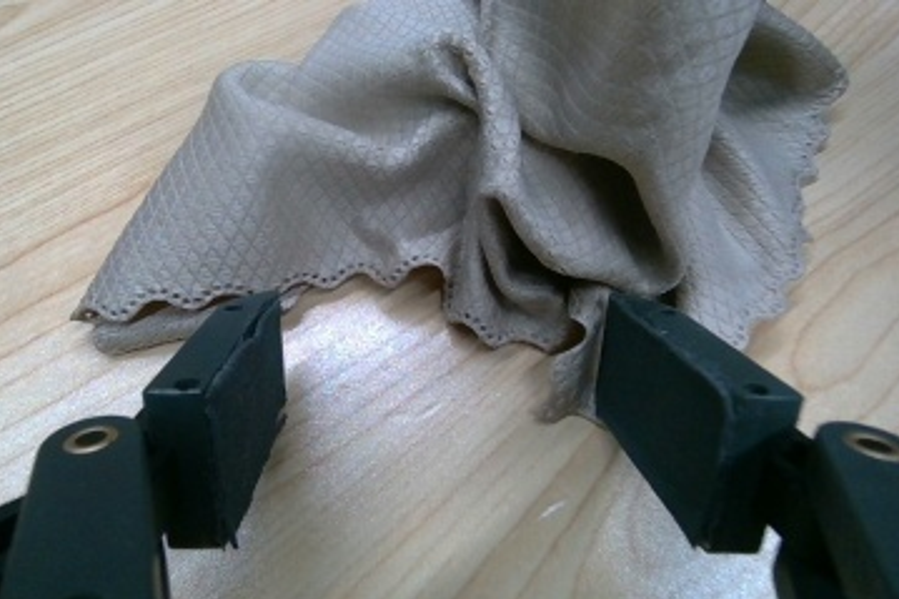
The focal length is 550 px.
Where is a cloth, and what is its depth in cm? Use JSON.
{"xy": [552, 146], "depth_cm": 9.4}
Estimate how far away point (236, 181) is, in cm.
10.3
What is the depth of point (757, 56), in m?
0.129
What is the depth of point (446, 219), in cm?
11.5
